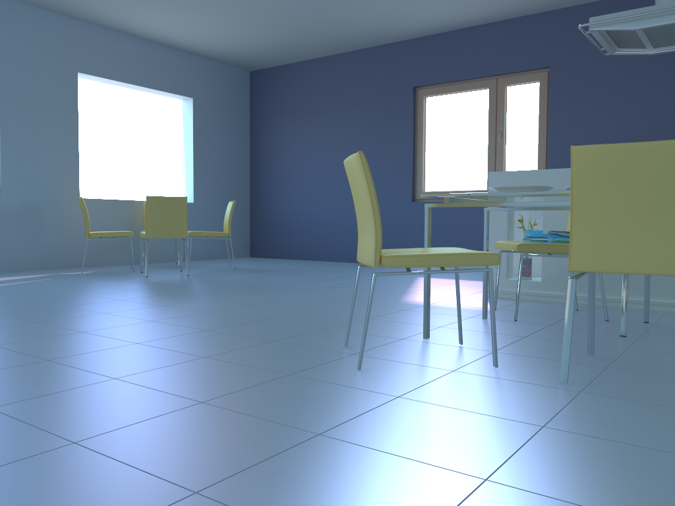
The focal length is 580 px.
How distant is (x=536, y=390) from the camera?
65.5 inches

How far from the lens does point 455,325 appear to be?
2.73 meters

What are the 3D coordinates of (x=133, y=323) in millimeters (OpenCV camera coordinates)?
(-953, 328, 2730)

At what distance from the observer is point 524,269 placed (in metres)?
3.58

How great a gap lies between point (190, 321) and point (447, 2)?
4.07m

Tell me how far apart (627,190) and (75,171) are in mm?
5545

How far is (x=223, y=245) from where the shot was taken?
7.58m

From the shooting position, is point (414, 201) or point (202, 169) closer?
point (414, 201)

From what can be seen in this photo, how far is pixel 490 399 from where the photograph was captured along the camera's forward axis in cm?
157

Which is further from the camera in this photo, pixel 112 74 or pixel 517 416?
pixel 112 74

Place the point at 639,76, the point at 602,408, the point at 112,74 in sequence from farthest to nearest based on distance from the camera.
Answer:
1. the point at 112,74
2. the point at 639,76
3. the point at 602,408

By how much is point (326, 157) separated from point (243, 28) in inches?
70.8

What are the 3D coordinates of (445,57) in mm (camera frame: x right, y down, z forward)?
(1147, -2068, 6184)

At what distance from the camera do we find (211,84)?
24.0 feet

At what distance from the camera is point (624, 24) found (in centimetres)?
322

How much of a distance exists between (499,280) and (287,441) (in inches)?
105

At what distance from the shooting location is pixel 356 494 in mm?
1019

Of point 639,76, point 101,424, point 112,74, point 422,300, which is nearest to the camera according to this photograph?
point 101,424

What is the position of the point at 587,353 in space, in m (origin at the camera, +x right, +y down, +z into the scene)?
(0.90, 0.36, 2.10)

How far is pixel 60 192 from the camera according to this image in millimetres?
5794

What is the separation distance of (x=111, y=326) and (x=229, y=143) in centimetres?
527

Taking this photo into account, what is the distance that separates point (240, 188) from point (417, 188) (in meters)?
2.54

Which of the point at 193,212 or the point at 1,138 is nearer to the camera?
the point at 1,138
